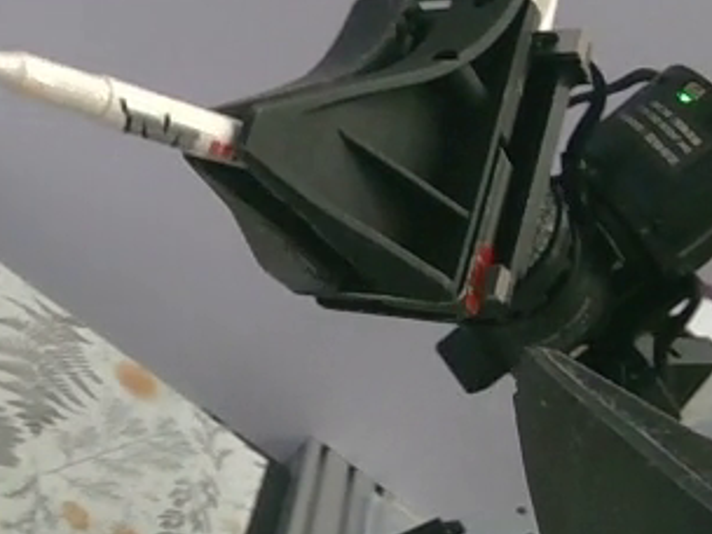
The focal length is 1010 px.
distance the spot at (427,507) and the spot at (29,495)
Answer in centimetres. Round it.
About 41 centimetres, straight-line.

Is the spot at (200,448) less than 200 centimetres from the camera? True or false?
true

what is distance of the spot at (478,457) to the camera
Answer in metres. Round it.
0.88 metres or so.

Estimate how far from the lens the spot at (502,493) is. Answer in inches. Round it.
It's 35 inches away.

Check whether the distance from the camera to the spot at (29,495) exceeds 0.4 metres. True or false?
true

